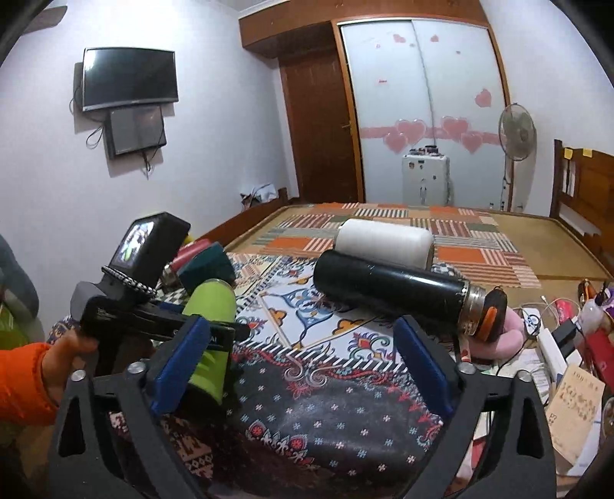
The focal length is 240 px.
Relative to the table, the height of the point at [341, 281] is 4.2 cm.
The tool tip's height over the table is 10.8 cm.
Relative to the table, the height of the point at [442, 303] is 4.8 cm.
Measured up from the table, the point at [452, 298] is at 5.5 cm.
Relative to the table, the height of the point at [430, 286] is 5.9 cm.
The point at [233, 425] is 0.0 cm above the table.
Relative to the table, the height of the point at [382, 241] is 7.3 cm.
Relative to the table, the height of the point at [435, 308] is 4.2 cm.
